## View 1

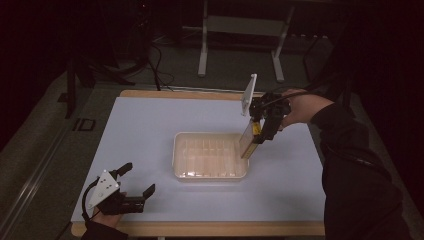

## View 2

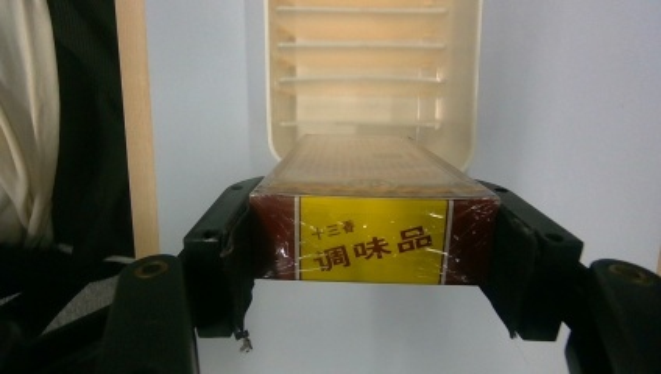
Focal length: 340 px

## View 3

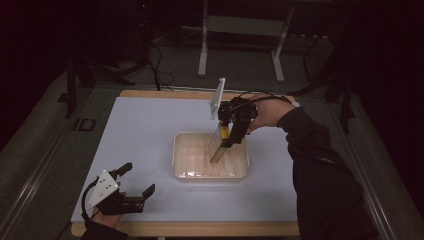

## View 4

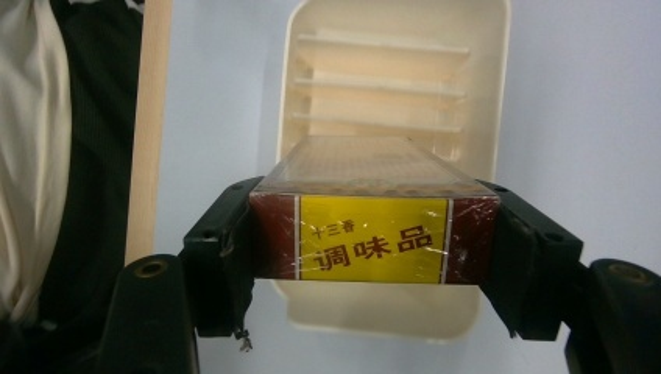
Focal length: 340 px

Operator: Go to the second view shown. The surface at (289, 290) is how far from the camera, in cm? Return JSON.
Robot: {"value_cm": 34.0}
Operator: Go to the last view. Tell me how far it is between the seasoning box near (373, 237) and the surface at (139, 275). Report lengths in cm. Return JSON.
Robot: {"value_cm": 4.9}
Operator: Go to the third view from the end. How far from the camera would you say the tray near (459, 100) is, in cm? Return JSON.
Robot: {"value_cm": 23.7}
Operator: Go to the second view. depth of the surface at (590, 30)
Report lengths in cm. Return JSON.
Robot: {"value_cm": 30.6}
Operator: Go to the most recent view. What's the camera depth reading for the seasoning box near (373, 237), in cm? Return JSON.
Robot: {"value_cm": 7.8}
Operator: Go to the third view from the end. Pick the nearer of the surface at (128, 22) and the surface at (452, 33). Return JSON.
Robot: {"value": "surface at (452, 33)"}
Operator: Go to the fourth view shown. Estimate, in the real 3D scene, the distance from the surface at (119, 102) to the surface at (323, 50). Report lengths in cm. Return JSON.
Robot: {"value_cm": 20.4}
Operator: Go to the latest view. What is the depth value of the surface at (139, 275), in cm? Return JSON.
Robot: {"value_cm": 6.6}
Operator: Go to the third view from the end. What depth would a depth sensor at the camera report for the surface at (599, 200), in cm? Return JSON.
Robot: {"value_cm": 33.2}
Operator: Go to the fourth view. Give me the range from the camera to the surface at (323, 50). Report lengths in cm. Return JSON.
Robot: {"value_cm": 25.5}
